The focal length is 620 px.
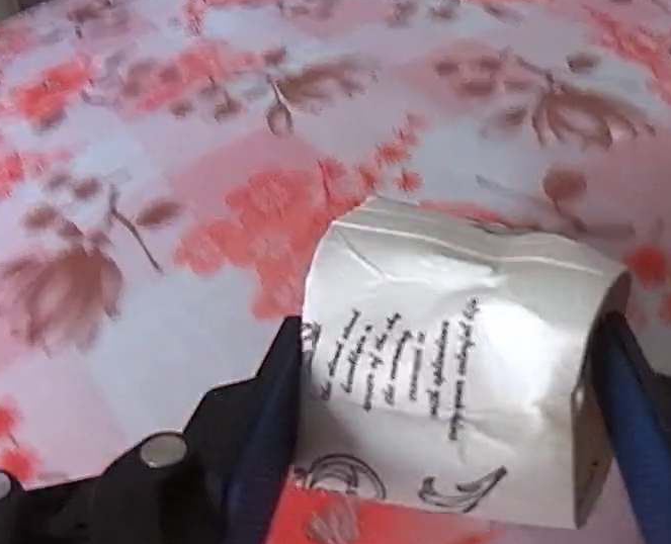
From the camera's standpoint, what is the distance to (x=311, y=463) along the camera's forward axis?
4.27 inches

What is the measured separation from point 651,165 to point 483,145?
6.6 centimetres

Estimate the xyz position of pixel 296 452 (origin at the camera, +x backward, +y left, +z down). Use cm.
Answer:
(-10.8, 0.8, 3.2)

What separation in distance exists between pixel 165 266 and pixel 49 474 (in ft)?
0.28

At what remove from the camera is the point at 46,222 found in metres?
0.24

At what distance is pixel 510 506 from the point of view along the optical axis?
100 millimetres

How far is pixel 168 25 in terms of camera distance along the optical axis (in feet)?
1.24

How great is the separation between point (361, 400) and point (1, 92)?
35.6 centimetres

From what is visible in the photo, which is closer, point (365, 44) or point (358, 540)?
point (358, 540)

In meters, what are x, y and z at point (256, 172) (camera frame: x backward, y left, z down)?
(-0.243, 0.031, -0.038)

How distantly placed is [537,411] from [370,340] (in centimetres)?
3.0

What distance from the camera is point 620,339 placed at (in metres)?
0.10

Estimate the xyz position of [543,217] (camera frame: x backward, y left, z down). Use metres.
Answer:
(-0.201, -0.070, -0.018)

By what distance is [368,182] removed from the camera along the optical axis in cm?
22.8

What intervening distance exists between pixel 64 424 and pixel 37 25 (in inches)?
15.34

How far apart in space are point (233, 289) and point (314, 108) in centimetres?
10.8

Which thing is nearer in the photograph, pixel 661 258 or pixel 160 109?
pixel 661 258

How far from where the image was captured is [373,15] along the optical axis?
340mm

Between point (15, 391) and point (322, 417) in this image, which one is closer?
point (322, 417)

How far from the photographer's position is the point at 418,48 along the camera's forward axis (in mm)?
302

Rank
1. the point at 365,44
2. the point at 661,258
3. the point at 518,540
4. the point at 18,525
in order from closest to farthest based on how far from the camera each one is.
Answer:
the point at 18,525 < the point at 518,540 < the point at 661,258 < the point at 365,44

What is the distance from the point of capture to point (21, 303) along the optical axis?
208 millimetres

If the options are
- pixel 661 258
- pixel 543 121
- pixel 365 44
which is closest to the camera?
pixel 661 258
